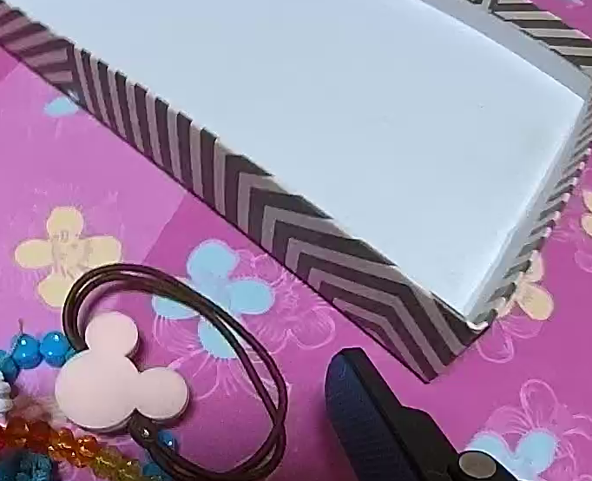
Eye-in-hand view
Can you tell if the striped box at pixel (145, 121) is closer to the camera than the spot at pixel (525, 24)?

Yep.

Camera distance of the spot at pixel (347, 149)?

223 millimeters.

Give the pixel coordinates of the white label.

I don't see a white label.

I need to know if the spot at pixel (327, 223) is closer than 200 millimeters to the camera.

Yep.

